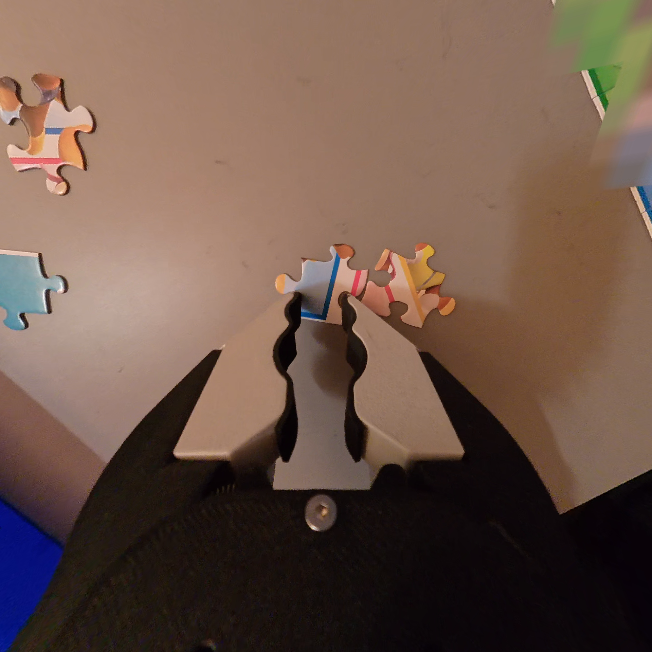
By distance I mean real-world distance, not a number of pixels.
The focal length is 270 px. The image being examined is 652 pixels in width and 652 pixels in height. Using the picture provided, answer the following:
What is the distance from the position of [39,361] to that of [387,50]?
249 millimetres

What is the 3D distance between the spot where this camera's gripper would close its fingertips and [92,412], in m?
0.161

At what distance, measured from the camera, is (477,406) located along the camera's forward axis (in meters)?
0.075

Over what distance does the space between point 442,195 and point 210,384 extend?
0.464 ft

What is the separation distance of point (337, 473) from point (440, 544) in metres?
0.151

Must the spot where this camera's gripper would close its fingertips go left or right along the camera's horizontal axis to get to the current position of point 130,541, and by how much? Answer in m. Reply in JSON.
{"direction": "left", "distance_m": 0.035}

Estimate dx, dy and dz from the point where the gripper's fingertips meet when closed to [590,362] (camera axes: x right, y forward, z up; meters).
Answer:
(0.160, 0.013, -0.036)

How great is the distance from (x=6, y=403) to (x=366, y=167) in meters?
0.252

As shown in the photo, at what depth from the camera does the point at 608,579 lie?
0.233 meters

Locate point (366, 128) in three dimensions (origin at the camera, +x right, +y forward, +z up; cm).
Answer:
(2.0, 13.4, 9.7)

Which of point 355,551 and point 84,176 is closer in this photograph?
point 355,551

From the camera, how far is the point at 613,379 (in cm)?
16.8

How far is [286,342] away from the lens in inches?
4.04

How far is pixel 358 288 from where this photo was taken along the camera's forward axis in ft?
0.503

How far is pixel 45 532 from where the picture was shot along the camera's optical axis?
192 millimetres

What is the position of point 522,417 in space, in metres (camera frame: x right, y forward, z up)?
(0.125, 0.175, -0.058)

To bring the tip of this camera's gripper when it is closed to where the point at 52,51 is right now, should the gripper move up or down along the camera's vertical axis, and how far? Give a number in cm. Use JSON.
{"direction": "up", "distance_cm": 11.0}

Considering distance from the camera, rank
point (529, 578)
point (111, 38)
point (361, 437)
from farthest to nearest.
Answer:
1. point (111, 38)
2. point (361, 437)
3. point (529, 578)

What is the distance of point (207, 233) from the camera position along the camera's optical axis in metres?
0.145

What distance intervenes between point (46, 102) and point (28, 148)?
0.024 m

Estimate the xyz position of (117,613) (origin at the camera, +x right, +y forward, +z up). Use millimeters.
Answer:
(-30, 39, -41)

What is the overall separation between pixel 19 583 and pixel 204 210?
0.250 m

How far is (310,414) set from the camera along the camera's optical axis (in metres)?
0.172

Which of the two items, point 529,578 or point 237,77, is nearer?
point 529,578

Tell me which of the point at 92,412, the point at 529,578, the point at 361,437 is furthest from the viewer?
the point at 92,412

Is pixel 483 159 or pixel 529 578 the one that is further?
pixel 483 159

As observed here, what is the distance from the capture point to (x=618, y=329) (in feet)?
0.526
